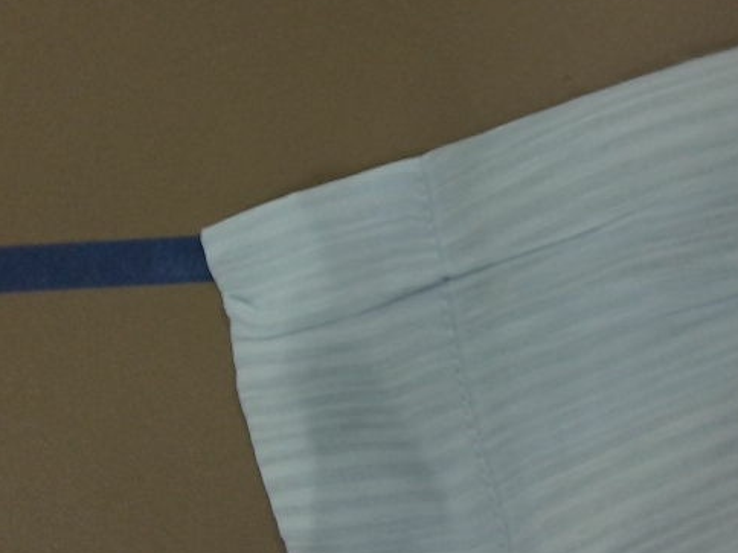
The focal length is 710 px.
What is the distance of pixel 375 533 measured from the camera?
156 millimetres

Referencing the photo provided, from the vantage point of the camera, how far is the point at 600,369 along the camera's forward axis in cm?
15.2

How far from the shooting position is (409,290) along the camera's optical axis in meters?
0.151

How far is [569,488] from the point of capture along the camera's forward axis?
0.504 ft

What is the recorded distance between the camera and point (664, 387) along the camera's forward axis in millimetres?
152

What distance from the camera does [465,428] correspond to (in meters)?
0.153

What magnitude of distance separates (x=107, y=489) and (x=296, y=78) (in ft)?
0.321

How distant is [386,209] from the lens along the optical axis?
150 millimetres

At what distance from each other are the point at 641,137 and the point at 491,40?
0.124 ft

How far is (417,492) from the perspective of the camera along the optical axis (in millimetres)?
155

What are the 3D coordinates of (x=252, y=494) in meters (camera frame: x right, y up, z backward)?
(-0.025, -0.048, -0.157)

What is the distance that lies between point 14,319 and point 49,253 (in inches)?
0.63

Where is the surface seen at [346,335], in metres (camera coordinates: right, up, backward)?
(-0.005, -0.013, -0.152)

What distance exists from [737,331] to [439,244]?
2.64 inches

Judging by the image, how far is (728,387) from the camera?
15.2 cm

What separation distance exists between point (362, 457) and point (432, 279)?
0.042 m

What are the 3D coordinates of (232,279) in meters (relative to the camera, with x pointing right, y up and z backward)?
(-0.029, -0.001, -0.151)

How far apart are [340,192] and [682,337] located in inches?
3.14
